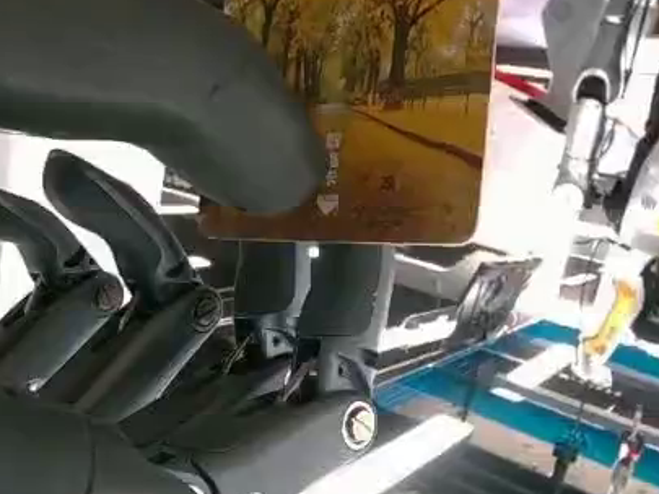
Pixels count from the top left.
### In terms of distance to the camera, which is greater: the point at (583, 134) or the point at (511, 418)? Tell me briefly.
Probably the point at (511, 418).

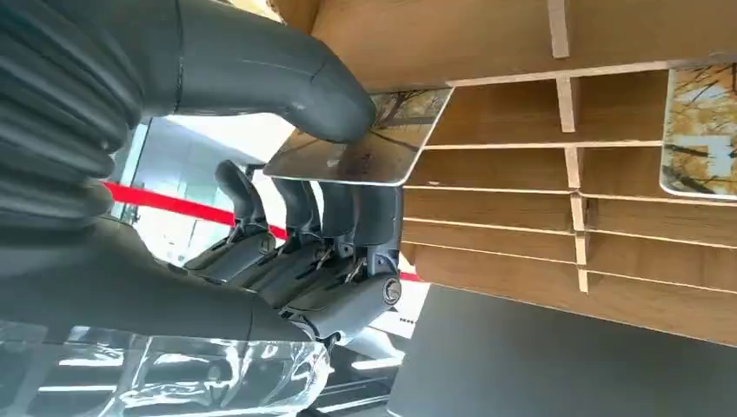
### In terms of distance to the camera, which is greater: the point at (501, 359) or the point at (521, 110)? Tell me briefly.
Probably the point at (501, 359).

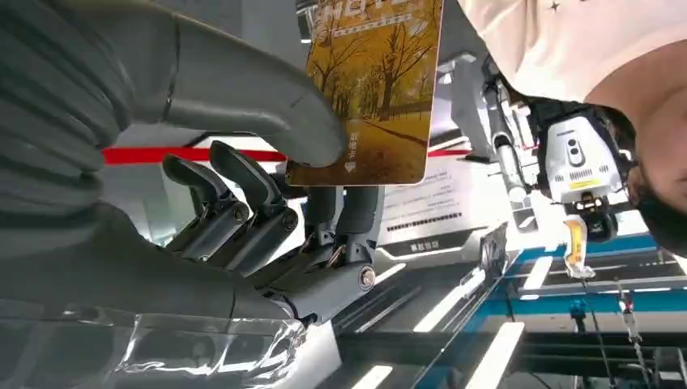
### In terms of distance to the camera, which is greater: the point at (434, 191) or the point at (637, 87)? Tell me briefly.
Probably the point at (434, 191).

